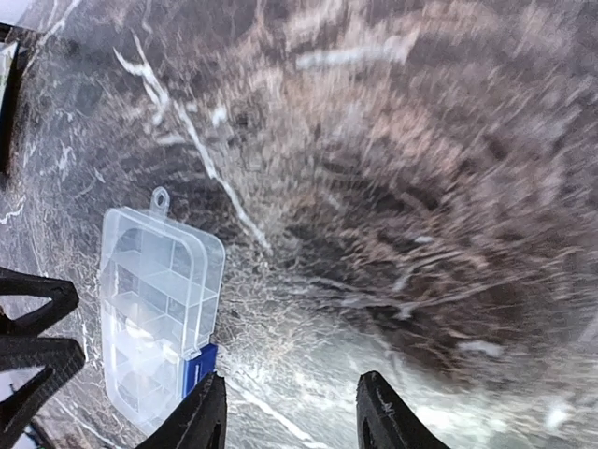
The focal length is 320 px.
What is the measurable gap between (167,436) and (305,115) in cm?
10.9

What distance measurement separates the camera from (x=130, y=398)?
16.2cm

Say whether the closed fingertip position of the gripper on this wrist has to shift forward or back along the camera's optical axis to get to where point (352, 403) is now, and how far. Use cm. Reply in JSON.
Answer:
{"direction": "forward", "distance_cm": 1.9}

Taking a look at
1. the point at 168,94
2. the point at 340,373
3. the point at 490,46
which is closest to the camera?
the point at 490,46

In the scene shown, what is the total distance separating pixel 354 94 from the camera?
0.104 metres

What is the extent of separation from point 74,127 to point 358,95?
206mm

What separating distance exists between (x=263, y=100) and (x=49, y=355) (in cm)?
14.1

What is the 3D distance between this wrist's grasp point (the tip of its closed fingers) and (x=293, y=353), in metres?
0.029

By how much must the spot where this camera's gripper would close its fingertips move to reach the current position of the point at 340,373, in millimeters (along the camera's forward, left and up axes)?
(20, -19, -5)

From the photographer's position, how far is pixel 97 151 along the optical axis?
0.581 ft

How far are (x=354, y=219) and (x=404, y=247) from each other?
19 mm

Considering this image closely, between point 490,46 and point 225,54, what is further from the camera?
point 225,54

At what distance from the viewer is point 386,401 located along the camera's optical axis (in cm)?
7.3

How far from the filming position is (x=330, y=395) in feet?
0.382

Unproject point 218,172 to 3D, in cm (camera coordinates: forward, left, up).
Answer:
(13.3, 3.1, 2.2)

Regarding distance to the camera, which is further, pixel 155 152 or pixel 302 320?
pixel 155 152

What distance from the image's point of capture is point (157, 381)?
0.497 ft

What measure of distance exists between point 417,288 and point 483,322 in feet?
0.087

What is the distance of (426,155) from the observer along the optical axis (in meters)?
0.095

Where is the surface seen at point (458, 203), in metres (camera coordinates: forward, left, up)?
(0.092, -0.053, 0.007)

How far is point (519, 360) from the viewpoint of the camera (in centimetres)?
8.3

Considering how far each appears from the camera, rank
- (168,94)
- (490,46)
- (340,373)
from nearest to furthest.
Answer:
(490,46), (340,373), (168,94)

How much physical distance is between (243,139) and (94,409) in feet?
0.895

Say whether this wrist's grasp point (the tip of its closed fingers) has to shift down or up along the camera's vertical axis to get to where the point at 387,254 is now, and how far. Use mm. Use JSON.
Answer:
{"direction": "up", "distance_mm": 42}

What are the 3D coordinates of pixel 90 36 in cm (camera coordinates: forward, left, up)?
(18.4, 15.4, 14.5)

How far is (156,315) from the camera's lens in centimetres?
14.5

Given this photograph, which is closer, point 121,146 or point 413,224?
point 413,224
